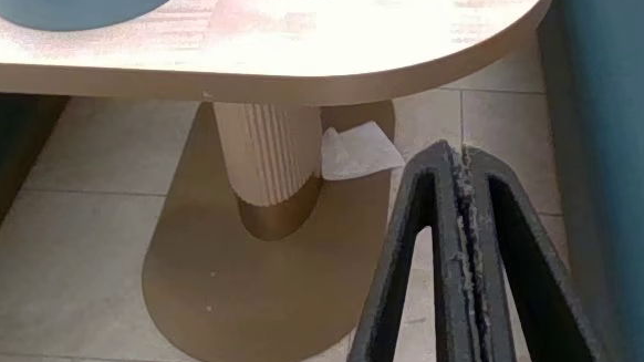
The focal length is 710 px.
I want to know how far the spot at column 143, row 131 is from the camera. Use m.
About 1.369 m.
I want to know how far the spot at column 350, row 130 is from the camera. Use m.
About 1.282 m.
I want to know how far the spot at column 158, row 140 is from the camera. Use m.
About 1.349 m.
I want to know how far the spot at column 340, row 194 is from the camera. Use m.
About 1.229 m.
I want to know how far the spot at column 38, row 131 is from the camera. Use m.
About 1.308 m.
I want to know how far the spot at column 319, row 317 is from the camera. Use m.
About 1.071 m.
